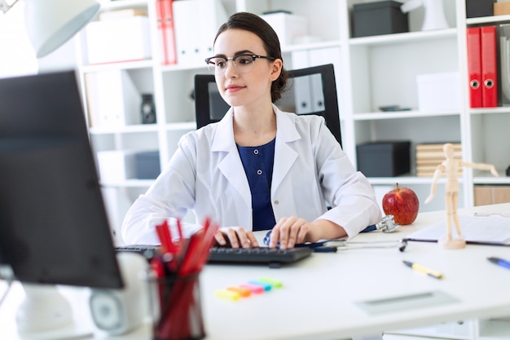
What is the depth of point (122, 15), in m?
3.959
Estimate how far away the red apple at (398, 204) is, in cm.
175.9
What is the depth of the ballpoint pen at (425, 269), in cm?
124.8
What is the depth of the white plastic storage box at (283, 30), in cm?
347.5
